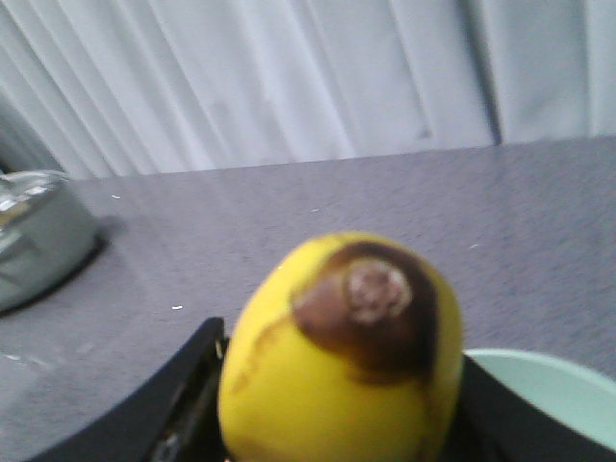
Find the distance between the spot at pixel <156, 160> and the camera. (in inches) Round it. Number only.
43
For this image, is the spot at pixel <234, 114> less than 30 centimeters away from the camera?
No
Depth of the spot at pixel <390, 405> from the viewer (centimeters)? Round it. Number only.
6
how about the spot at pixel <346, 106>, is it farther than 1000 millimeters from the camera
No
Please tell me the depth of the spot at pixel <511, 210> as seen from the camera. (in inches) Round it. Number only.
20
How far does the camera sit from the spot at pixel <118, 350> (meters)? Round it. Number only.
0.60
